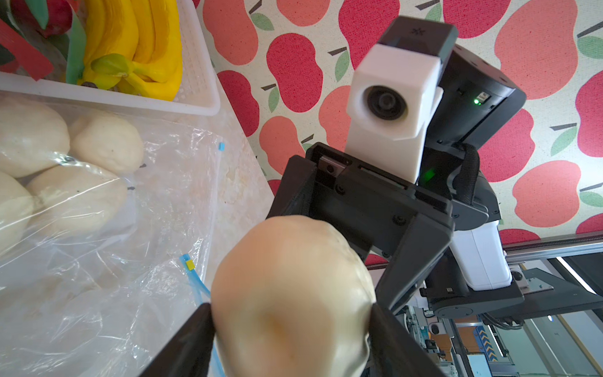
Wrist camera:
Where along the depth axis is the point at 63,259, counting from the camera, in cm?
26.2 cm
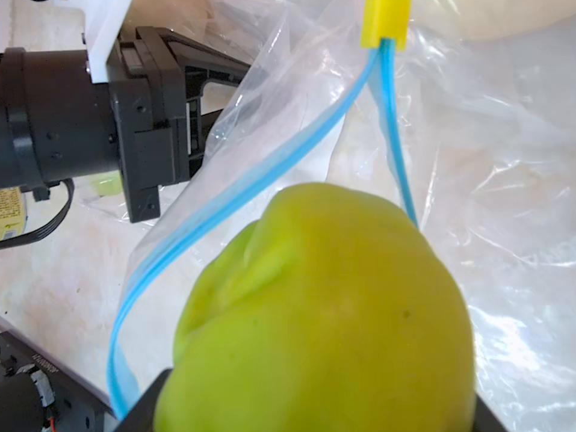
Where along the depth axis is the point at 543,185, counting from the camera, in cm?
18.0 cm
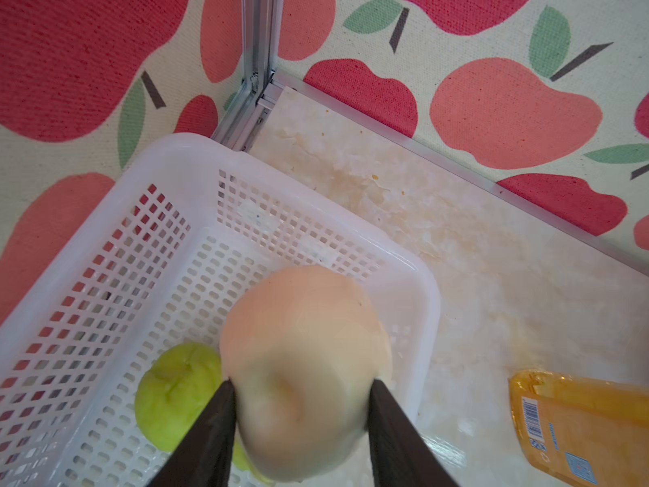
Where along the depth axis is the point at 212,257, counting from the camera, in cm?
28.6 cm
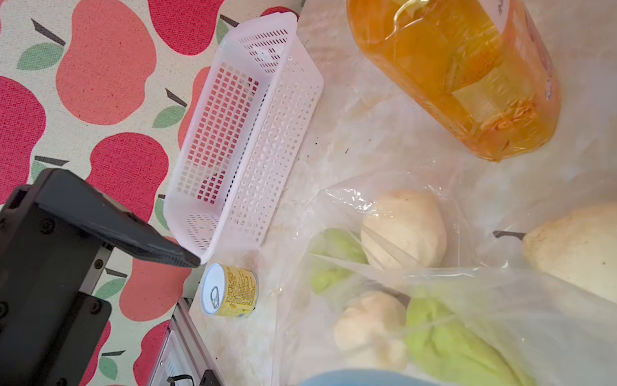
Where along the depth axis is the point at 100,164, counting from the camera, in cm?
55.2 cm
